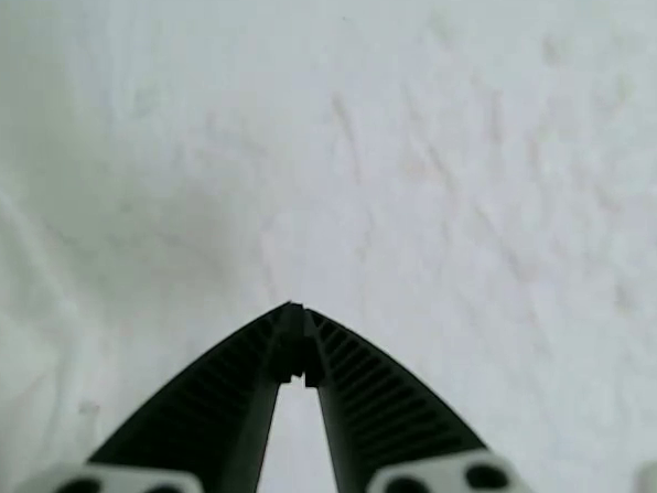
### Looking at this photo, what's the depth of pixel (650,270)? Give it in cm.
It's about 16.7 cm away.

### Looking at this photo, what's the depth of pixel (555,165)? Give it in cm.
It's about 16.4 cm away.

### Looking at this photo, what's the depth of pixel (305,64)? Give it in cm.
It's about 16.1 cm away.

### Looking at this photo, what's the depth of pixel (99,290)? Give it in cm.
It's about 16.9 cm away.

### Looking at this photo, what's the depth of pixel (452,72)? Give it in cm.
It's about 16.1 cm away.

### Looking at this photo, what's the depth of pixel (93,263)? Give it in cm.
It's about 16.8 cm away.

